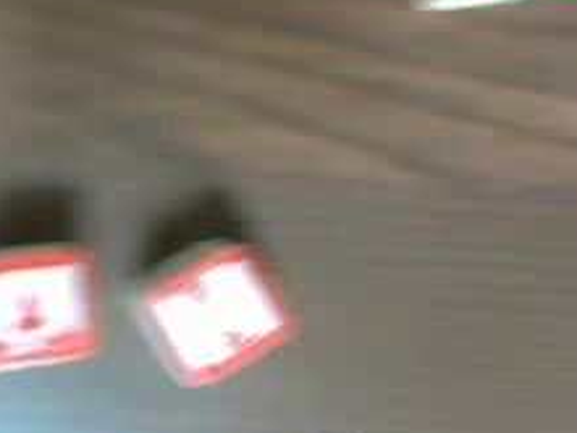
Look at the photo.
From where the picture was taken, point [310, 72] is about 27.2cm away.
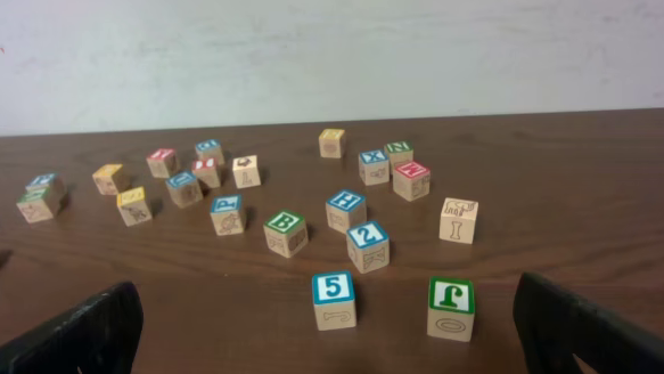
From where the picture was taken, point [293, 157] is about 52.3cm away.
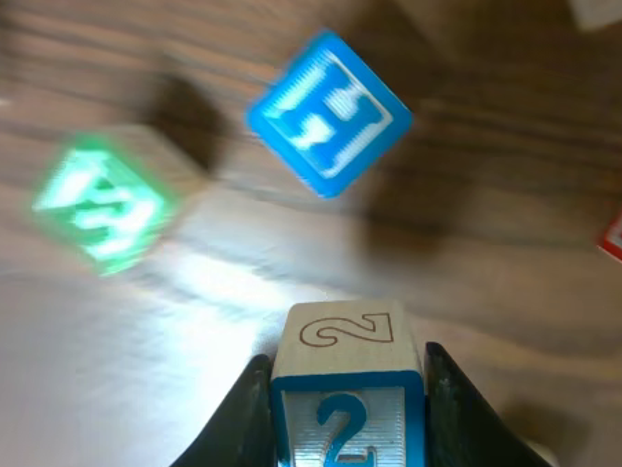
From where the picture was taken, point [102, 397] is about 17.6cm away.
